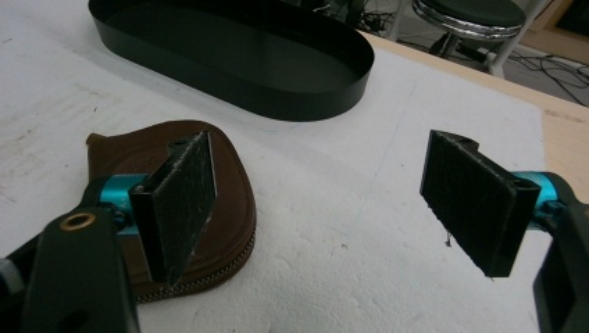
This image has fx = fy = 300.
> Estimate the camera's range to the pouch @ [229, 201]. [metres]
0.160 metres
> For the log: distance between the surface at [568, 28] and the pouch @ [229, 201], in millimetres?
2486 millimetres
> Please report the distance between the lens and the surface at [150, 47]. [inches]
10.2 inches
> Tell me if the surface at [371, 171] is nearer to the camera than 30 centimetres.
yep
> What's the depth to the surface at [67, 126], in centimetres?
22.1 centimetres
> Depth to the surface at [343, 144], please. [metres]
0.240 metres
